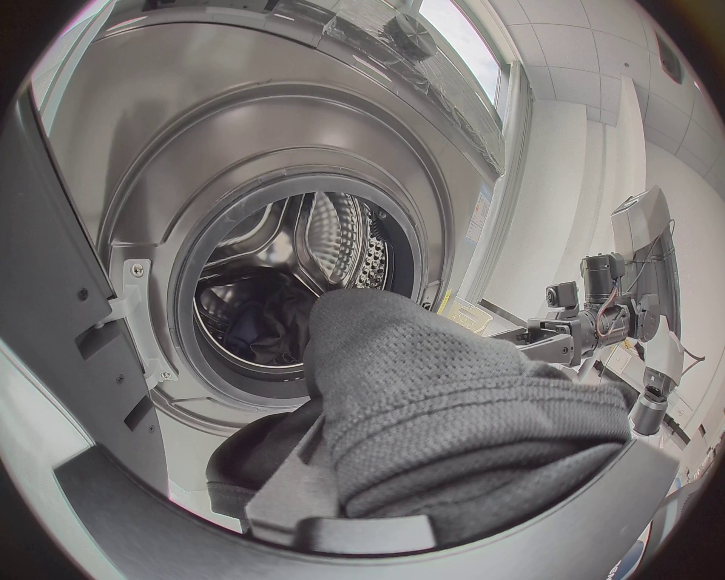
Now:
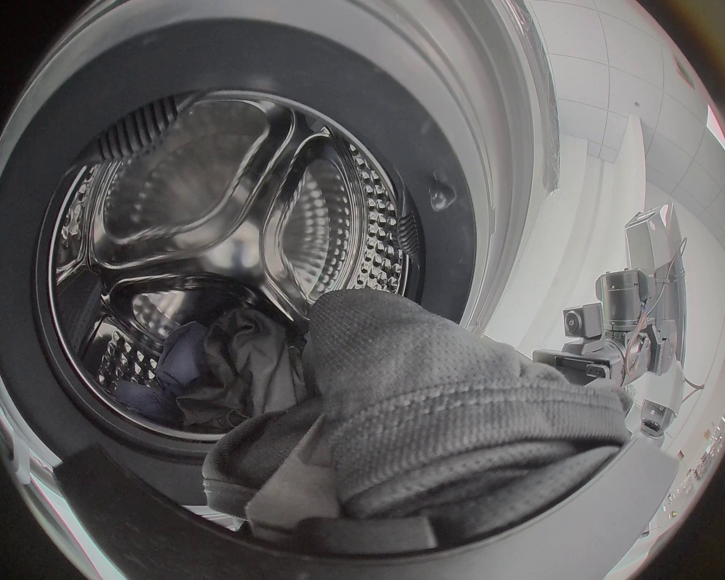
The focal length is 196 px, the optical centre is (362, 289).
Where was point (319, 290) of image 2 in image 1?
[337, 274]
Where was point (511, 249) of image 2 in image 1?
[449, 228]
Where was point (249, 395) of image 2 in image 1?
[296, 340]
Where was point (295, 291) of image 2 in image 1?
[319, 275]
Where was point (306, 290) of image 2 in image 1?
[327, 274]
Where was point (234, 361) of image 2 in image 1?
[285, 320]
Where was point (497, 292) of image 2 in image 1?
[450, 257]
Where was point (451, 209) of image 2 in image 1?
[388, 217]
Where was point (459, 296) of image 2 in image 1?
[410, 260]
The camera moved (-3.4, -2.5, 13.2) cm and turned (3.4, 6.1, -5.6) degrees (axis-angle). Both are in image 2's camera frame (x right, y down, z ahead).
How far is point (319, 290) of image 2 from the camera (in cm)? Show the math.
In image 1: (337, 274)
Lens distortion: small
Corrected for the turn = (337, 274) rotated by (-3.4, -6.1, 5.6) degrees = (317, 282)
Disparity in y = 282 − 290 = -8 px, too small to triangulate
Depth by eye ≈ 43.4 cm
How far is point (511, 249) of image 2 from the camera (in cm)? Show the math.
In image 1: (449, 228)
Lens distortion: too large to triangulate
Depth by eye ≈ 15.8 cm
